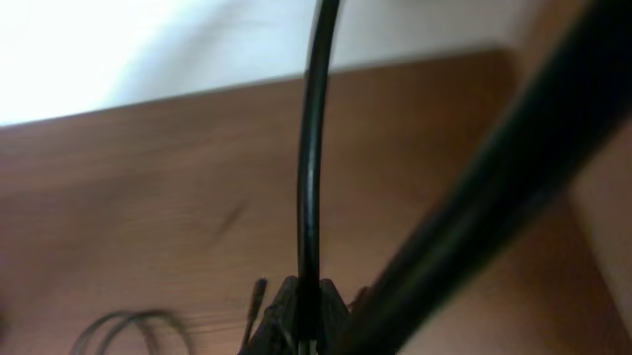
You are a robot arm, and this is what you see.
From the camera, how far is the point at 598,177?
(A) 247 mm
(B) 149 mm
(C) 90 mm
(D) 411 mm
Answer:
D
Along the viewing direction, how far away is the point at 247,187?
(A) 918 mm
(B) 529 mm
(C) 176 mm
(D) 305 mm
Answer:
B
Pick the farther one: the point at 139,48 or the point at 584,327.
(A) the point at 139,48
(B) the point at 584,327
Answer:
A
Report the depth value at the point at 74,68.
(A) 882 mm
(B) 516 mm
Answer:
B
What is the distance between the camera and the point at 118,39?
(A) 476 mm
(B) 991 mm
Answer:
A
